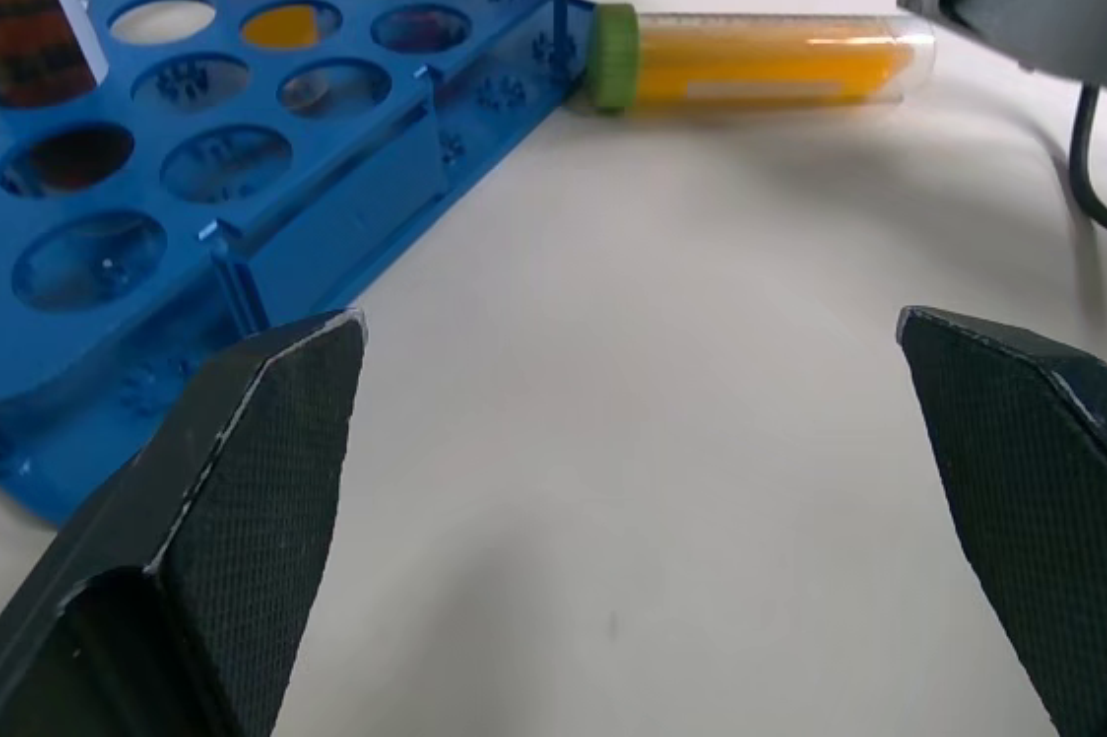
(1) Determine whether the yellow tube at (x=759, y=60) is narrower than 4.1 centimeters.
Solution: Yep
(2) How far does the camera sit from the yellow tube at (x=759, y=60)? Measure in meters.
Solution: 0.254 meters
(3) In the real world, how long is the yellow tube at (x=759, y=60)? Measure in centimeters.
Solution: 11.8 centimeters
